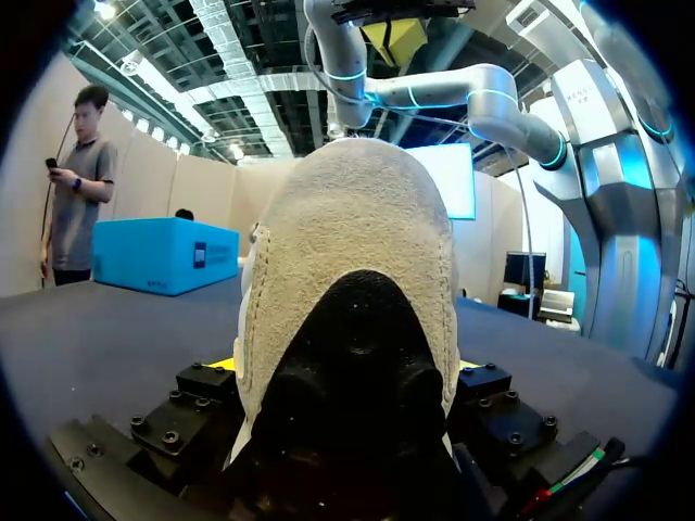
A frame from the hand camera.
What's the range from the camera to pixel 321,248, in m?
0.068 m.
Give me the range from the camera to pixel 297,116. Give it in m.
4.747 m.
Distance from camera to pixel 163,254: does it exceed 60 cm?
No.
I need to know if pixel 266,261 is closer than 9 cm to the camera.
Yes.
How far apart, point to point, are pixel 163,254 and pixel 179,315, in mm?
156 mm.
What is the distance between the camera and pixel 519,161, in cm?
272.4 cm.
